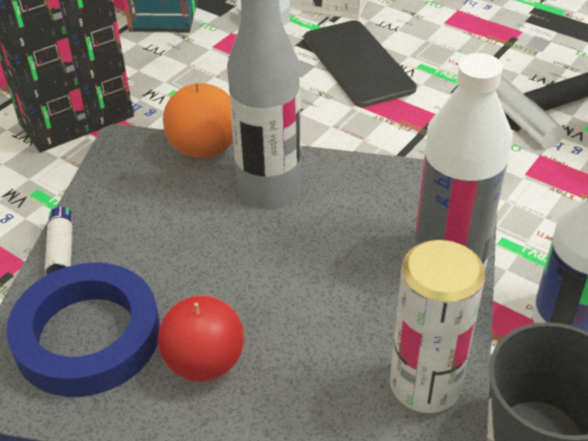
Out of the hammer located at [563, 95] and the surface at [302, 314], closest to the camera is the surface at [302, 314].
The surface at [524, 320] sits 69.0 centimetres from the camera.
The 3D distance between the hammer located at [563, 95] and the surface at [382, 84] comes to 18.4 centimetres.
Seen from the camera, the surface at [382, 84] lies further off than the surface at [446, 352] by about 33.7 centimetres.
Seen from the camera, the surface at [328, 122] lies at a depth of 87.8 centimetres.
In camera coordinates, the surface at [77, 125] has a depth of 85.5 centimetres.
In camera coordinates, the surface at [264, 249] has a depth of 74.8 centimetres.
The distance of the surface at [77, 125] from the surface at [328, 122] is about 25.3 centimetres.
